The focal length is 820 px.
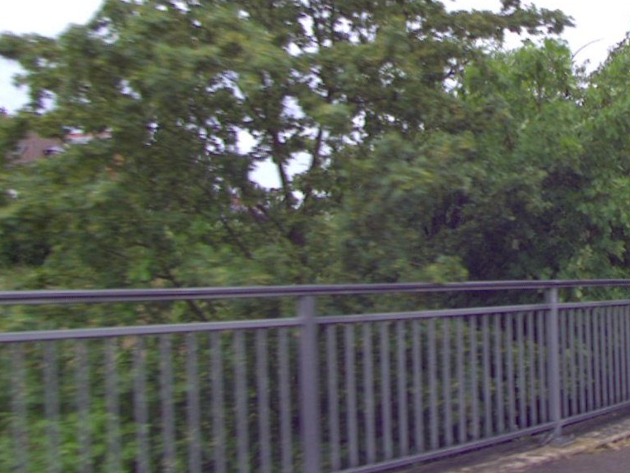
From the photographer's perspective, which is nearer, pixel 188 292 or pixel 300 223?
pixel 188 292

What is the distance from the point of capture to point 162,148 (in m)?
6.83

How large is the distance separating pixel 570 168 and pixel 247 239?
127 inches

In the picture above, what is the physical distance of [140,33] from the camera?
587 centimetres

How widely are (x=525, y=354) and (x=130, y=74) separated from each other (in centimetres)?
336

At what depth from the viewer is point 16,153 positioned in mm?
6790

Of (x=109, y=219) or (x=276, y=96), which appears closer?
(x=109, y=219)

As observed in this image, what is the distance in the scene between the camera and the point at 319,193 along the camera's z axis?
23.6 ft

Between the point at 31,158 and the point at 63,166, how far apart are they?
2.39 feet

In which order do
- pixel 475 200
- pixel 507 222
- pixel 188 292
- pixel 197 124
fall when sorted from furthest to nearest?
pixel 507 222, pixel 475 200, pixel 197 124, pixel 188 292

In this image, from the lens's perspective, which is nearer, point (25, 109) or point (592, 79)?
point (25, 109)

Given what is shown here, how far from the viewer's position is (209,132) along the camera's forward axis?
6968 mm

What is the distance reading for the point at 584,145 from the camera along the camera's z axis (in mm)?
7471

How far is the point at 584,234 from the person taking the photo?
27.1ft

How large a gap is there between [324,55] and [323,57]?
0.04 m

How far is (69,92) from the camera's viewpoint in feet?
23.5

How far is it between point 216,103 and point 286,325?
3.33 meters

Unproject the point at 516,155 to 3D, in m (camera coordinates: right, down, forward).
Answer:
(1.97, -0.77, 7.87)

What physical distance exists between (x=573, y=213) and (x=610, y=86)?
139 cm

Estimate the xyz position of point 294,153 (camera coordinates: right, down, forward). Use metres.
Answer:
(-0.17, -0.79, 8.35)

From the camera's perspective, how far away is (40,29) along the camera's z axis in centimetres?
602

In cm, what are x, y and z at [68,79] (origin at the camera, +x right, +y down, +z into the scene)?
(-188, -118, 694)

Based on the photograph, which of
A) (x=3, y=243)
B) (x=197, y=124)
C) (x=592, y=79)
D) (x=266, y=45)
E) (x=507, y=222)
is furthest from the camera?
(x=592, y=79)
